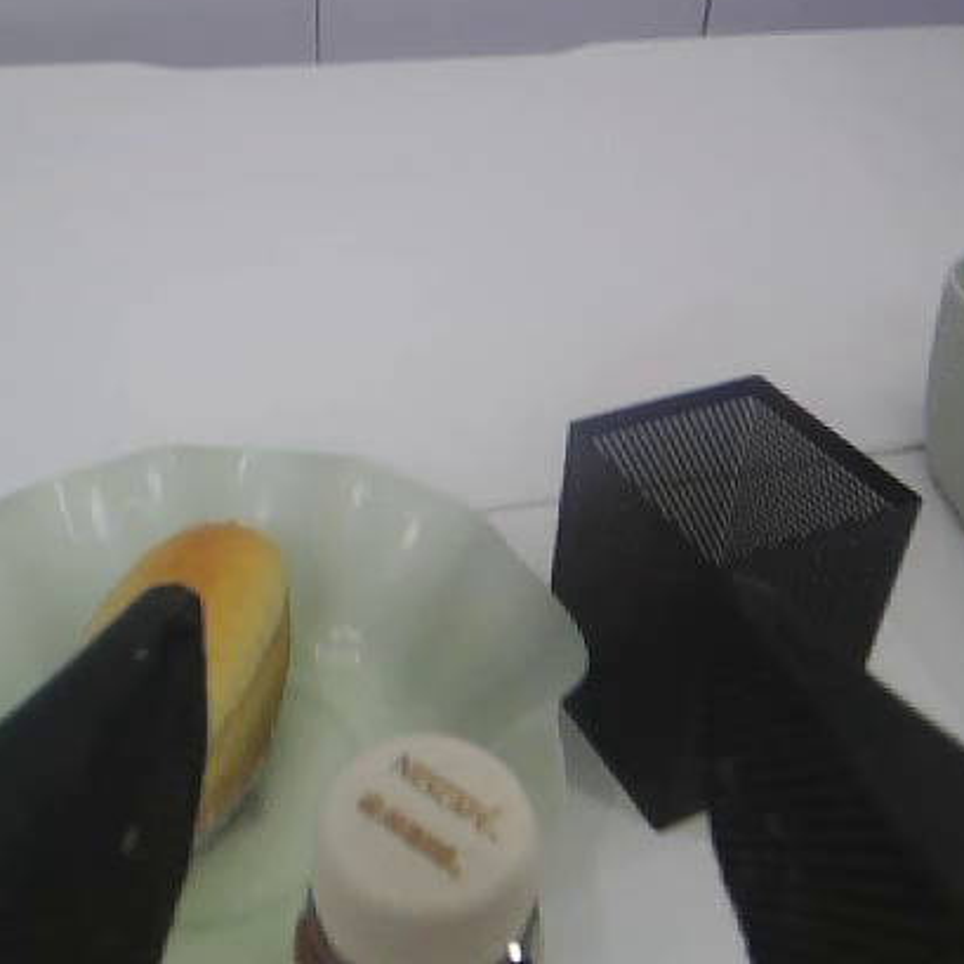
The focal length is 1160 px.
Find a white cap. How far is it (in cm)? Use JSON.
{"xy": [423, 880], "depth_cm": 15.4}
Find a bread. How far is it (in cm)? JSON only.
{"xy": [229, 564], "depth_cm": 35.3}
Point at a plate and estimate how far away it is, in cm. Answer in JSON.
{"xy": [423, 628], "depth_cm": 38.3}
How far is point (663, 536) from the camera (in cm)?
30.7
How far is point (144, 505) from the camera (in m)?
0.401
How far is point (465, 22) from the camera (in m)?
1.118
